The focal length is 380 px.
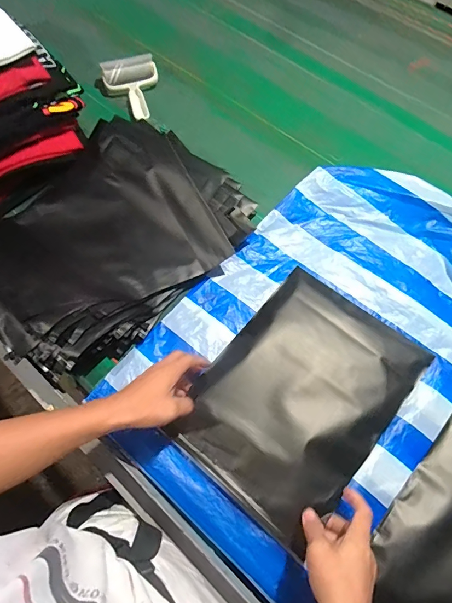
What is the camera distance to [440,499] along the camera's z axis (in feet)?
1.65

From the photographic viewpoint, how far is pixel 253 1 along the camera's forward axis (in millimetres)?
973

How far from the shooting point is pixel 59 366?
1.772 feet

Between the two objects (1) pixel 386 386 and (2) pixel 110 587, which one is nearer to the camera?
(2) pixel 110 587

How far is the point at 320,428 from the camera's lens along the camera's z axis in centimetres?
53.0

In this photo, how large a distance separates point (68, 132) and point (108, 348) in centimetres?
42.3

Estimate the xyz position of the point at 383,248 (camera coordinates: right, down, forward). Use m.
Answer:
(0.277, -0.094, 0.667)

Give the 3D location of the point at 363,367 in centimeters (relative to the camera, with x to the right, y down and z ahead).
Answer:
(20.4, 9.8, 56.4)

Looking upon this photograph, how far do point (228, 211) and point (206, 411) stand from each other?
0.33m

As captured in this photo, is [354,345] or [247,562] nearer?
[247,562]

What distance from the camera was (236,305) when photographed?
2.082ft

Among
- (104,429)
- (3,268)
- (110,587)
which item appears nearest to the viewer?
(110,587)

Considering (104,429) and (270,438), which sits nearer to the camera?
(104,429)

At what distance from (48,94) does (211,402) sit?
0.57 m

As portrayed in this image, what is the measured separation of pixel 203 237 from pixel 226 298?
0.11 metres

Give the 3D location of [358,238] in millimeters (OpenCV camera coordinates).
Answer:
(232, -110, 667)

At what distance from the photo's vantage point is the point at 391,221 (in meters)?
0.67

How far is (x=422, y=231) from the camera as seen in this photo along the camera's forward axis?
66.1 cm

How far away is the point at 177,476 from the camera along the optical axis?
0.53 metres

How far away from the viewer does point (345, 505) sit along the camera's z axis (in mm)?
501

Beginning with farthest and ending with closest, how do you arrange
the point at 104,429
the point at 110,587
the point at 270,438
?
the point at 270,438, the point at 104,429, the point at 110,587

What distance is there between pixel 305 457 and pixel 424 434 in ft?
0.59

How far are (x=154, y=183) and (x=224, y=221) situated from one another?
15.2 centimetres
